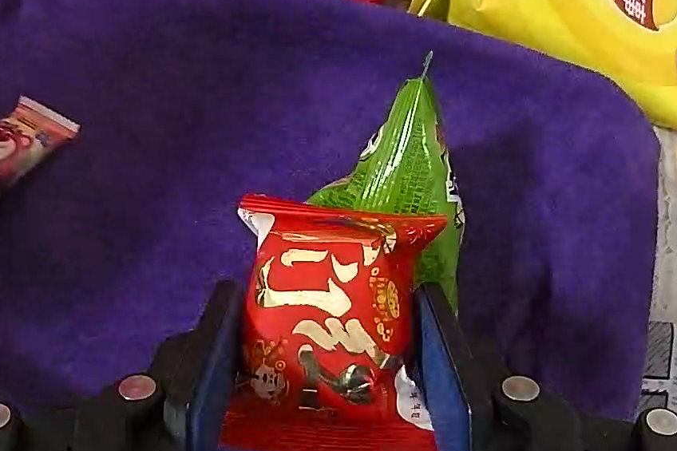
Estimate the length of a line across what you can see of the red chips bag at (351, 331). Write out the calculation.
Real size: about 3.8 cm
Edge pixels: (244, 323), (416, 337)
Apparent size = sqrt((416 - 244)^2 + (337 - 323)^2) = 173 px
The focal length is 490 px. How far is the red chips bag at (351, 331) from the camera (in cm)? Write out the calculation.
Distance = focal length * real size / apparent size = 490 * 3.8 / 173 = 10.8 cm
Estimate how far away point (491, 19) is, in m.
0.205
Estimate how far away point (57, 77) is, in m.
0.220
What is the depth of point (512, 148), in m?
0.193
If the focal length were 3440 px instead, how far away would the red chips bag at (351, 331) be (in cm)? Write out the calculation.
Distance = focal length * real size / apparent size = 3440 * 3.8 / 173 = 75.6 cm
